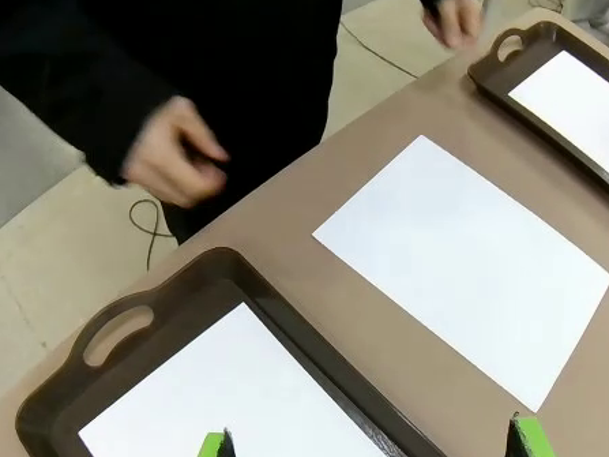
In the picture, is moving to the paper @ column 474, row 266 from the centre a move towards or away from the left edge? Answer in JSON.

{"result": "away from"}

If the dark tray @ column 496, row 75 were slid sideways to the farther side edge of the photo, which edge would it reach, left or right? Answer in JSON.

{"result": "left"}

